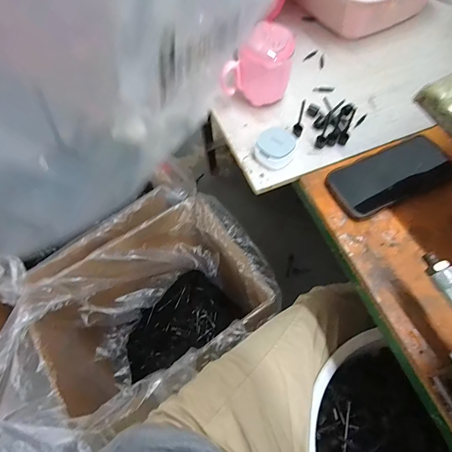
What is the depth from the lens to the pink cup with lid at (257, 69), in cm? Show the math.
Opposite edges: (284, 26), (251, 104)
True span across the line of sight ≈ 12.7 cm
Span in pixels = √((284 − 251)² + (104 − 26)²) = 85 px
Focal length ≈ 330 px
Distance = focal length × true span ÷ span in pixels = 330 × 12.7 ÷ 85 = 49.3 cm
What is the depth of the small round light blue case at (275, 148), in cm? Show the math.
Opposite edges: (253, 148), (295, 148)
True span across the line of sight ≈ 6.1 cm
Span in pixels = 295 − 253 = 42 px
Distance = focal length × true span ÷ span in pixels = 330 × 6.1 ÷ 42 = 47.9 cm
